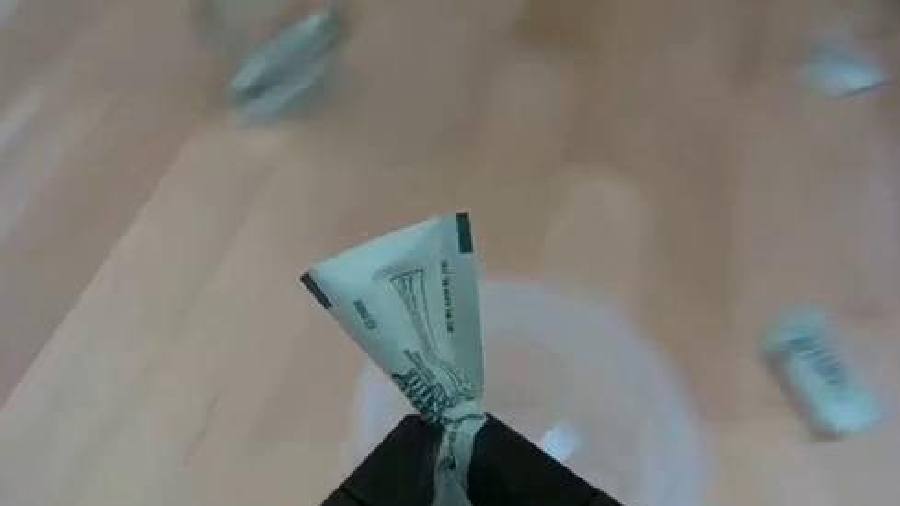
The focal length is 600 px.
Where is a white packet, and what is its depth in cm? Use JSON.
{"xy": [394, 287], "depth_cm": 10.8}
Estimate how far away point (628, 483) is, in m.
0.23
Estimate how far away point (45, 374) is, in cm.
23.1
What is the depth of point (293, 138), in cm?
31.1
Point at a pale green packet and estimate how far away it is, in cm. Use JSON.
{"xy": [836, 398], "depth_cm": 25.9}
